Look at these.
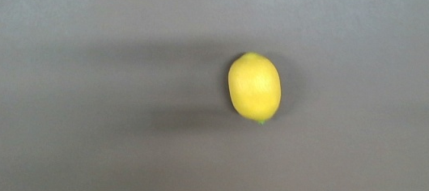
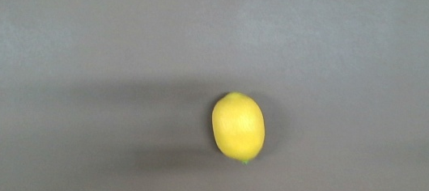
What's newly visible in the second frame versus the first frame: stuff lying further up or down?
Up

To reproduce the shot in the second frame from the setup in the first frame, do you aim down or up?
Up

